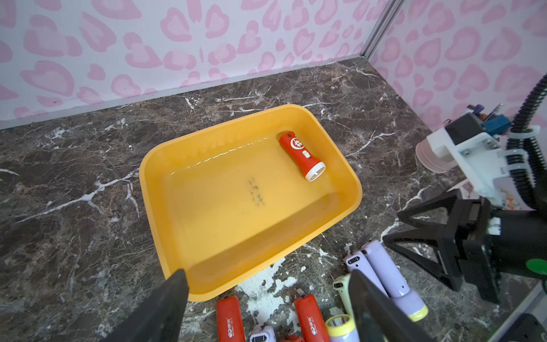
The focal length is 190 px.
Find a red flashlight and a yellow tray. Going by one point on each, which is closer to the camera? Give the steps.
Red flashlight: at (228, 311), depth ≈ 27.5 cm
Yellow tray: at (236, 208), depth ≈ 37.4 cm
Compare the depths: 27.5 < 37.4
Closer: red flashlight
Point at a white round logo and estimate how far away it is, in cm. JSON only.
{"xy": [297, 145], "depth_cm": 42.1}
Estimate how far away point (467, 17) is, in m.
0.48
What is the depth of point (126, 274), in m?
0.31
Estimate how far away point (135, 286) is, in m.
0.30
